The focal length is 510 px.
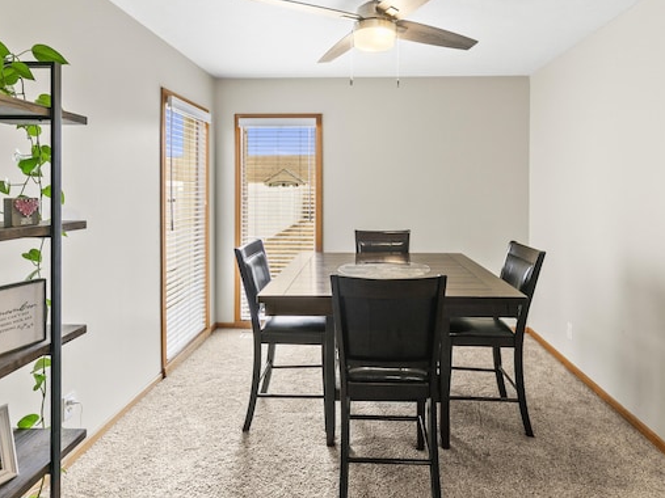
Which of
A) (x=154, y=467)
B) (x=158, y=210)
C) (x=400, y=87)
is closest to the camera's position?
(x=154, y=467)

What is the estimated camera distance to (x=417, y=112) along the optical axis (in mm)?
4798

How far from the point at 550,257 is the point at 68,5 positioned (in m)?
3.83

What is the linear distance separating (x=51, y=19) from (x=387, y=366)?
216 centimetres

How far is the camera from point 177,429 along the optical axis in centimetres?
289

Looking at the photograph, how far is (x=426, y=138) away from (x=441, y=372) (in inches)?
114

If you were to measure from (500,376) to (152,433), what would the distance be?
2.06m

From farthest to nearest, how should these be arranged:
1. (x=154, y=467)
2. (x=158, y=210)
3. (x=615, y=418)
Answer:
(x=158, y=210) → (x=615, y=418) → (x=154, y=467)

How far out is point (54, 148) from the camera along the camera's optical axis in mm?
1662

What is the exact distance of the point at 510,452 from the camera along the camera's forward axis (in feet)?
8.38

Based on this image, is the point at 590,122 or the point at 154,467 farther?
the point at 590,122

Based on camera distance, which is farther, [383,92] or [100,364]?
[383,92]

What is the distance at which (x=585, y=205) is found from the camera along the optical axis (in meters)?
3.56

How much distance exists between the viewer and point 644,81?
2.77 meters

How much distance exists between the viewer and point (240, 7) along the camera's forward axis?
2982 millimetres

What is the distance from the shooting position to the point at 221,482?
7.66 ft

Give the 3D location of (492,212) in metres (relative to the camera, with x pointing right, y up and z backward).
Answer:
(1.53, 0.35, -4.83)

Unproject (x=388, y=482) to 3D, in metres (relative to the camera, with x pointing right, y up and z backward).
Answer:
(0.26, -1.05, -2.30)

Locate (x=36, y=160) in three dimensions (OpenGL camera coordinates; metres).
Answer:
(-0.96, 0.29, -1.67)

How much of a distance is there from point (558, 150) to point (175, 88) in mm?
3055

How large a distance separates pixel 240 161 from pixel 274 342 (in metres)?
2.59

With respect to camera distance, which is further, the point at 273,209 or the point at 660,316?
the point at 273,209

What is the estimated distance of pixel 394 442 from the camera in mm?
2675
